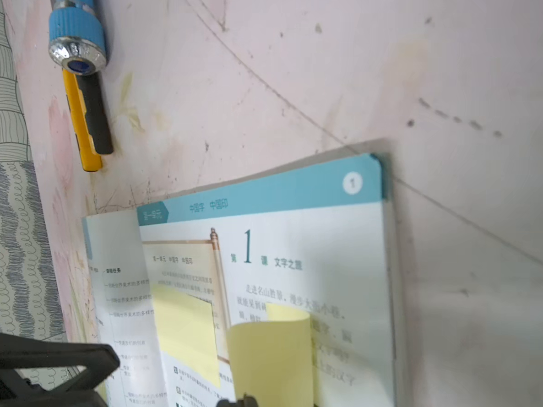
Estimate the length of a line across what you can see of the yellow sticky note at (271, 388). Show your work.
True size ≈ 3.2 cm
Opposite edges: (234, 390), (314, 386)
Size in pixels = √((314 − 234)² + (390 − 386)²) = 80 px
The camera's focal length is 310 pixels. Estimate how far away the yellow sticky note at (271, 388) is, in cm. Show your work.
Distance = focal length × true size ÷ size in pixels = 310 × 3.2 ÷ 80 = 12.4 cm
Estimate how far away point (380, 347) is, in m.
0.103
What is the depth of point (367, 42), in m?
0.091
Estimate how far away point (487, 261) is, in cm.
7.9
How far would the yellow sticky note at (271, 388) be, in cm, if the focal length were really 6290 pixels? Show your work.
Distance = focal length × true size ÷ size in pixels = 6290 × 3.2 ÷ 80 = 251.6 cm
